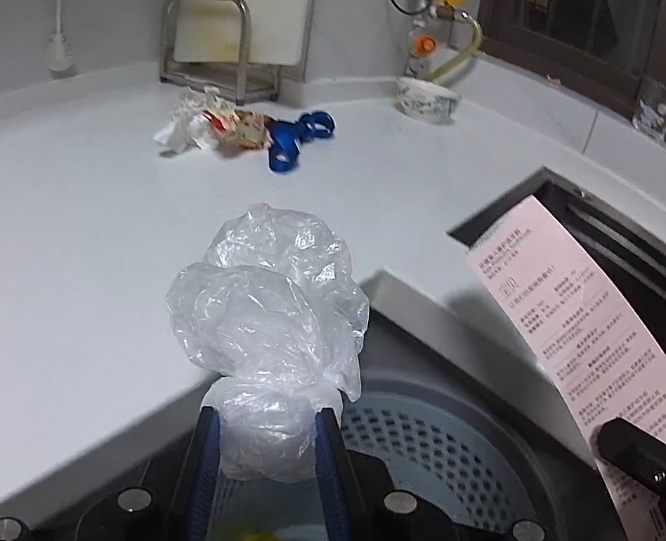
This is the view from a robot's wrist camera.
The estimated depth of point 109,377 from the camera is 7.3 in.
Point 565,145 has a depth from the camera of 27.5 in.
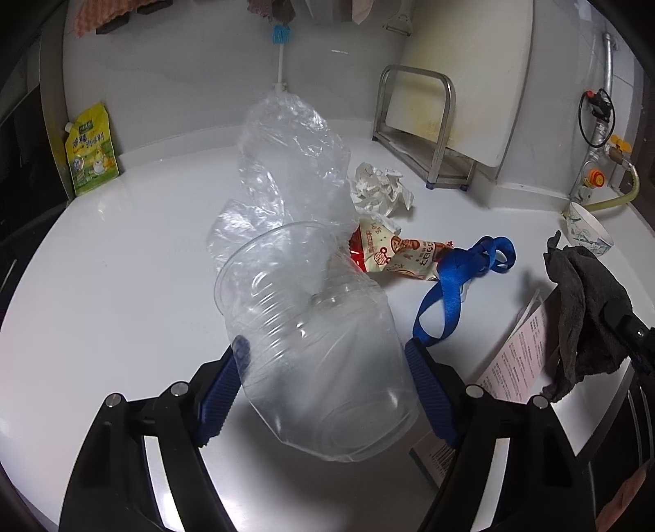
The estimated depth of point 368,410 from the camera is 3.4 in.
Point 288,350 has a depth from the camera of 3.7 in.
